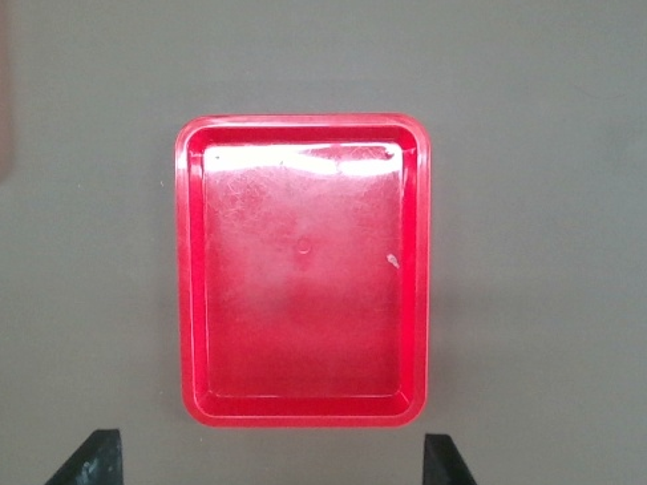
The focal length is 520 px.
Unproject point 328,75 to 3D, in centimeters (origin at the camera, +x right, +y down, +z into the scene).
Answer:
(0.5, -18.0, 55.7)

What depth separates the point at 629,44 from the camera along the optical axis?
0.556 meters

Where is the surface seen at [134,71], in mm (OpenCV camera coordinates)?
(-205, -186, 557)

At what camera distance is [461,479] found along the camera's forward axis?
0.121 meters

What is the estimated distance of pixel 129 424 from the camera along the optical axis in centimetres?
58.1

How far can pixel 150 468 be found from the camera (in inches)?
23.01

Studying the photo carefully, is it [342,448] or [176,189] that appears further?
[342,448]

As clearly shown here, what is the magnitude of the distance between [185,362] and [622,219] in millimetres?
502

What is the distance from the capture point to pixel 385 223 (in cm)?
56.5

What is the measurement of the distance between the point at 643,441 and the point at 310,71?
1.839 ft

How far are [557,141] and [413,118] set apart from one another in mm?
157

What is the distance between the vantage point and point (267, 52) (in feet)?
1.823

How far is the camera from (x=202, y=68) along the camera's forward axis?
55.7 centimetres

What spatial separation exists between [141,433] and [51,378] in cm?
12.2

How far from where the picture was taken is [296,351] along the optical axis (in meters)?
0.574

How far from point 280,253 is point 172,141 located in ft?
0.560

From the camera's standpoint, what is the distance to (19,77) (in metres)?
0.557

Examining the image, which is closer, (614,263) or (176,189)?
(176,189)

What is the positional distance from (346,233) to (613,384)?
1.140 ft

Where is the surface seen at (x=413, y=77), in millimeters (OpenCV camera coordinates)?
(96, -176, 558)
